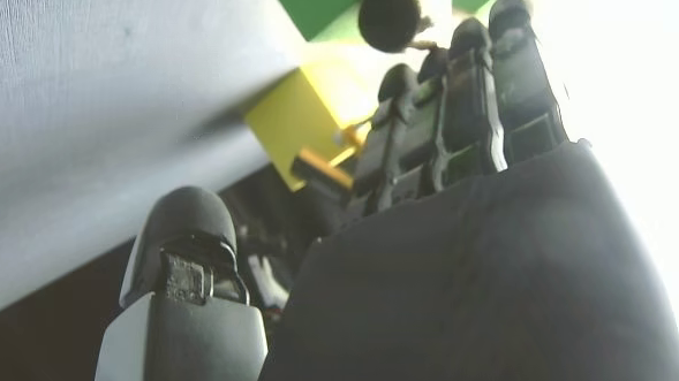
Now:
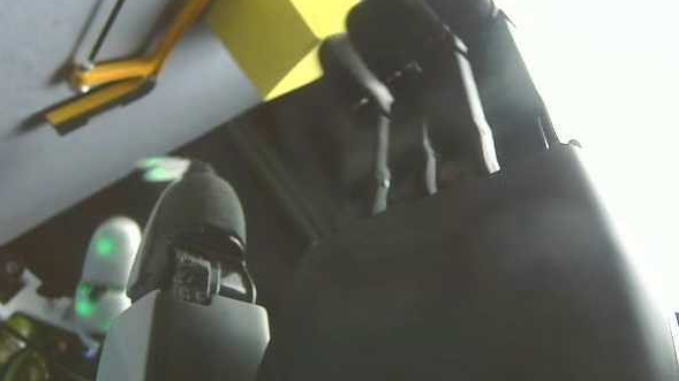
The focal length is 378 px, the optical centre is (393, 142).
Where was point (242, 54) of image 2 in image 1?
[277, 150]
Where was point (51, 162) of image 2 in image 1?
[65, 240]
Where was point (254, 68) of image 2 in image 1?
[286, 162]
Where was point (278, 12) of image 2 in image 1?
[317, 119]
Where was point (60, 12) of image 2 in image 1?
[150, 123]
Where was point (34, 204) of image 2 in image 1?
[28, 279]
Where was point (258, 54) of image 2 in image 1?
[293, 151]
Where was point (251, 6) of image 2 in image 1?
[293, 112]
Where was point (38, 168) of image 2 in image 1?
[52, 246]
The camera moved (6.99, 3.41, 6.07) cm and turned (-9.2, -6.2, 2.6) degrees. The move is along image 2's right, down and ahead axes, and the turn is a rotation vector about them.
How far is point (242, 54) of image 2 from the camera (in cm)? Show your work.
In image 1: (277, 150)
Lens distortion: small
Without the rotation = (277, 150) rotated by (9.2, 6.2, -2.6) degrees = (319, 94)
Disparity in x = 319 - 242 = 77 px
Pixels from centre = 319 - 393 = -74 px
Depth = (focal length × move right - pixels from centre × move ahead) / disparity = (378 × 6.99 - (-74) × 6.07) / 77 = (2642.22 - (-449.18)) / 77 = 3091.4 / 77 = 40.1 cm
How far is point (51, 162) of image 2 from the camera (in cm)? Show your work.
In image 1: (65, 240)
Lens distortion: small
Without the rotation = (65, 240) rotated by (9.2, 6.2, -2.6) degrees = (142, 184)
Disparity in x = 142 - 51 = 91 px
Pixels from centre = 142 - 393 = -251 px
Depth = (focal length × move right - pixels from centre × move ahead) / disparity = (378 × 6.99 - (-251) × 6.07) / 91 = (2642.22 - (-1523.57)) / 91 = 4165.79 / 91 = 45.8 cm
